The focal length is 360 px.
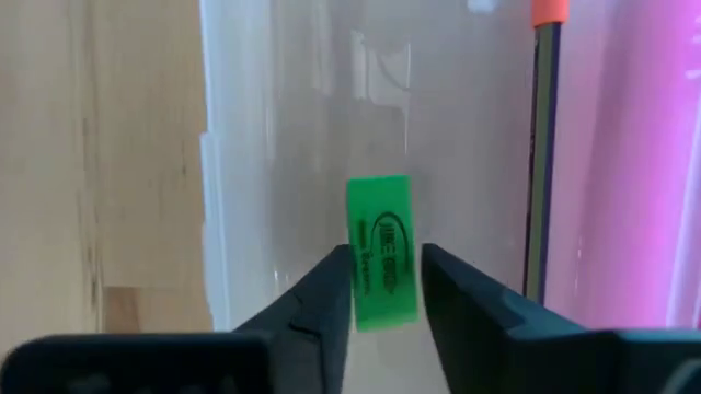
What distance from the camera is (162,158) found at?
0.122m

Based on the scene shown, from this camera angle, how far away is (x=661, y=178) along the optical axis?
0.419 feet

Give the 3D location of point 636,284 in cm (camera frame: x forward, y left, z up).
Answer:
(13.6, -11.0, -3.3)

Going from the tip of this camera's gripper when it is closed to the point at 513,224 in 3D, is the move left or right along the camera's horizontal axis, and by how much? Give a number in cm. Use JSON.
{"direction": "right", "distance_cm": 4.8}

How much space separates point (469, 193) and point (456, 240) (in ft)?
0.059

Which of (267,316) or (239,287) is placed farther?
(239,287)

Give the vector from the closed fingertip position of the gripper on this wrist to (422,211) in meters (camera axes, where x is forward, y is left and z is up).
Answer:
(0.019, -0.014, 0.014)

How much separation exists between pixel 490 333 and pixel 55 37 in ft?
0.503

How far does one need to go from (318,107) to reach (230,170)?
0.123 feet

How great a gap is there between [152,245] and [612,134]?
0.168 metres

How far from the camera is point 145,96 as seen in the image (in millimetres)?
119

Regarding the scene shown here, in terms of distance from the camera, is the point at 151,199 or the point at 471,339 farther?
the point at 151,199

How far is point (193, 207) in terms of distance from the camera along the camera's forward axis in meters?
0.125

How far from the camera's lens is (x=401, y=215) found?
10.6 centimetres

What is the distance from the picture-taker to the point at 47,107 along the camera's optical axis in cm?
11.8

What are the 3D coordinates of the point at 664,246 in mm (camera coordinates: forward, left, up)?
(133, -118, -18)

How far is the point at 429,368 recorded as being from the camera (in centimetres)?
13.8

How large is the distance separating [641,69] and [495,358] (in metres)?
0.119

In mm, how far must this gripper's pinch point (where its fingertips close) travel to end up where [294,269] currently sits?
40

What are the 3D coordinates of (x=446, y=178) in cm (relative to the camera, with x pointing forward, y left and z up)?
(12.6, -3.2, 0.7)

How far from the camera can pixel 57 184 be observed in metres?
0.122

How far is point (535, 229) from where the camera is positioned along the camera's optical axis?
127 millimetres

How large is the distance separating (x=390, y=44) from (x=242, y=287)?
10.1 cm

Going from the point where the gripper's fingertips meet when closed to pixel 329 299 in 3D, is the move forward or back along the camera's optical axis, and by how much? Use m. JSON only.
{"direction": "back", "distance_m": 0.039}

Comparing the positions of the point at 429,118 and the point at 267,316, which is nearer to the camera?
the point at 267,316
